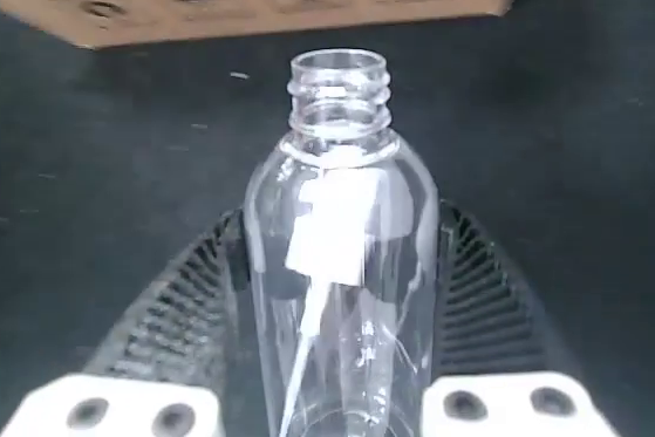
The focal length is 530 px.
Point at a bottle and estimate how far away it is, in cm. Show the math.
Position in the image: (340, 211)
Edge pixels: (248, 246), (436, 246)
Apparent size = 436 - 248 = 188 px
Actual size ≈ 4.1 cm
Distance = focal length * actual size / apparent size = 530 * 4.1 / 188 = 11.6 cm
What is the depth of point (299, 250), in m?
0.109
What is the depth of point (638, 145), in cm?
15.8
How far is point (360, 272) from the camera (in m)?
0.108
